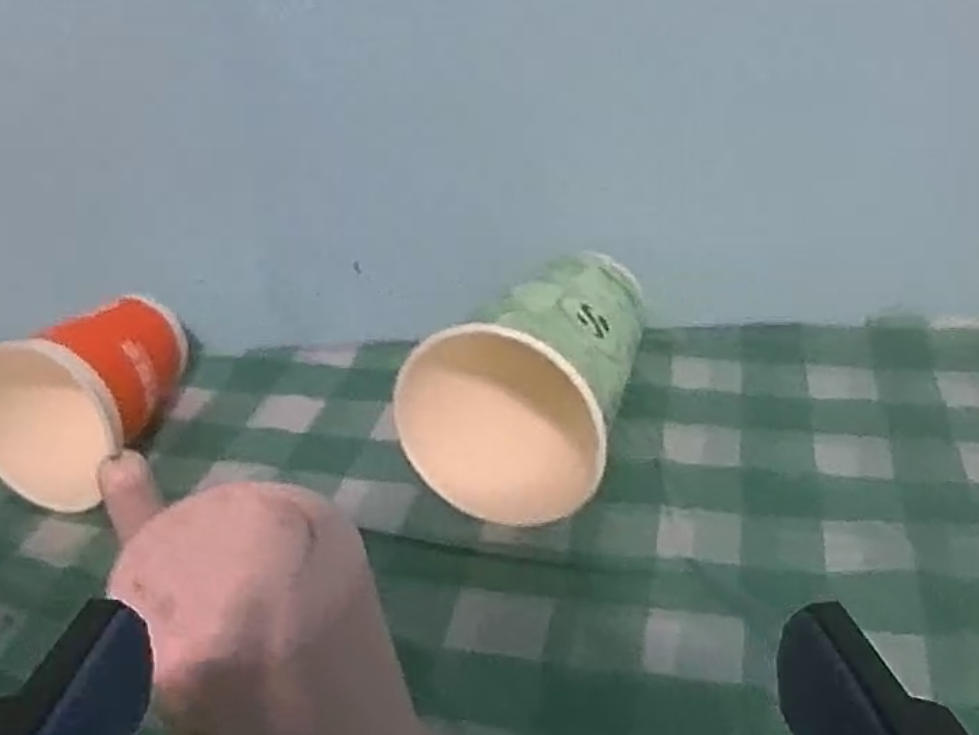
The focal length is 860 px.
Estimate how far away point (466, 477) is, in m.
0.36
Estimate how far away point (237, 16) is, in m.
0.39
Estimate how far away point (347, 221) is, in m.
0.44
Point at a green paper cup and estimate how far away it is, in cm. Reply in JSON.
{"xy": [504, 406], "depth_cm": 38.0}
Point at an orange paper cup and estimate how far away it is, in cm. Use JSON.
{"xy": [63, 438], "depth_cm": 40.2}
